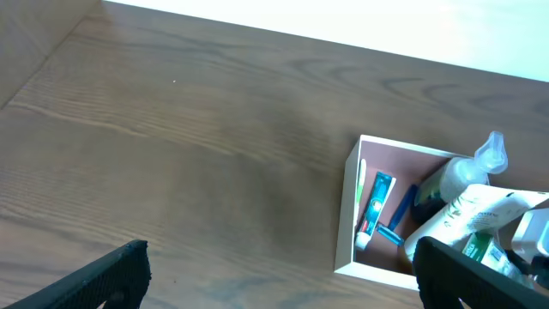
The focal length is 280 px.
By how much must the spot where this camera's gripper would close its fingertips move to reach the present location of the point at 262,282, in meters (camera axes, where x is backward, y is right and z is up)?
(-0.307, -0.019, -0.151)

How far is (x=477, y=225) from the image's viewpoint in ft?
1.002

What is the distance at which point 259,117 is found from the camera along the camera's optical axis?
542mm

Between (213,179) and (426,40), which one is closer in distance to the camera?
(213,179)

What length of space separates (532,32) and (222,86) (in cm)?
63.1

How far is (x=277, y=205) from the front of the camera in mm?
459

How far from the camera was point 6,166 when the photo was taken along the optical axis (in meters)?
0.469

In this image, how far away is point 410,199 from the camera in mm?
465

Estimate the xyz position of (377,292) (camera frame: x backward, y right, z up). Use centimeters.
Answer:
(-40.4, 14.8, -20.0)

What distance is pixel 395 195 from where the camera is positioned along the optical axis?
18.66 inches

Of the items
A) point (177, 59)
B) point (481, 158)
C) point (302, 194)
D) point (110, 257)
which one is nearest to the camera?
point (110, 257)

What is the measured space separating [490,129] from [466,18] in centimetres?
22.8

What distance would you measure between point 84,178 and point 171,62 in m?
0.294

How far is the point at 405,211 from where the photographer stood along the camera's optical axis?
46.1 cm

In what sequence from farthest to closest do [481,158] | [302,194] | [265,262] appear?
1. [302,194]
2. [265,262]
3. [481,158]

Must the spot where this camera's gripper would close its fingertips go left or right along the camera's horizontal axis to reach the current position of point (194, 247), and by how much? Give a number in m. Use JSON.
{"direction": "left", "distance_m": 0.124}

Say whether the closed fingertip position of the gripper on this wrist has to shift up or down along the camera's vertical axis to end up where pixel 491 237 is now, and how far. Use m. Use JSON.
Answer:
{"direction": "down", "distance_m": 0.055}

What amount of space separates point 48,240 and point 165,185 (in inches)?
7.22

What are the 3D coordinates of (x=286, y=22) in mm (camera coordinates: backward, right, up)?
(-646, 24, 308)

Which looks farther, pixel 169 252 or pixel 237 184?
pixel 237 184

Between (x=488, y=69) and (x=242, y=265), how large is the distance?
690 mm

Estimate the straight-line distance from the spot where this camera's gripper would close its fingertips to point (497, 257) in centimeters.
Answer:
30.2

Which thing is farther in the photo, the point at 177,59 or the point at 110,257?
the point at 177,59

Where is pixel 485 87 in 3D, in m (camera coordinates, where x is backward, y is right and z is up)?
(-0.615, 0.467, 0.151)

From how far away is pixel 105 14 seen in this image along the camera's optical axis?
670mm

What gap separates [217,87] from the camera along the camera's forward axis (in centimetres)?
57.5

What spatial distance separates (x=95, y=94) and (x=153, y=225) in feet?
1.008
